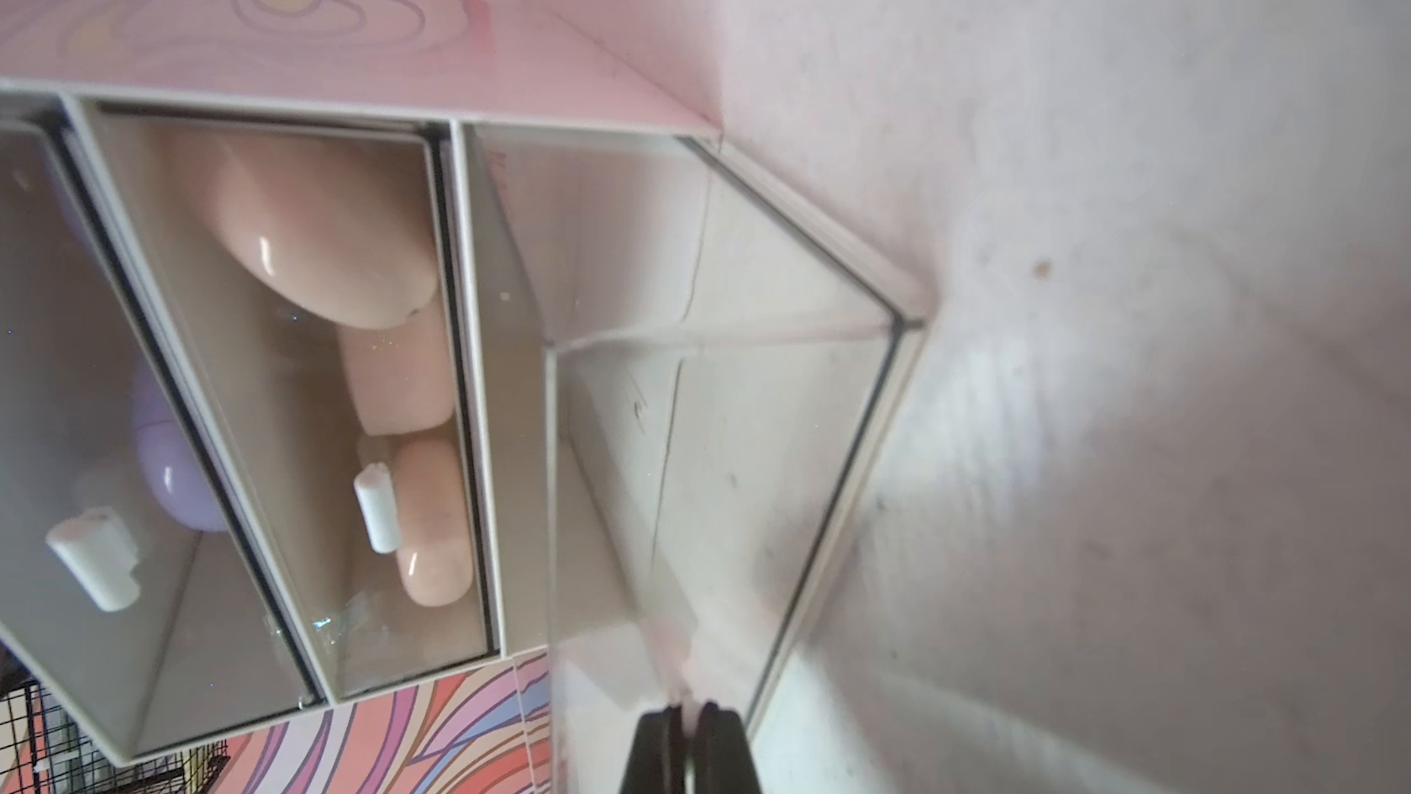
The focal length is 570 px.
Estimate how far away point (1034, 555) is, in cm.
6.1
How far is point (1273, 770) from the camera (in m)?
0.04
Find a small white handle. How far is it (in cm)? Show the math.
Position in the image: (371, 484)
Endpoints: (369, 464), (385, 553)
Size in the image = √((385 − 369)² + (553 − 464)²) = 90 px
Real size ≈ 1.9 cm
Depth = focal length × real size ÷ size in the image = 570 × 1.9 ÷ 90 = 12.0 cm
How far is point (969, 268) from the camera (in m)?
0.06
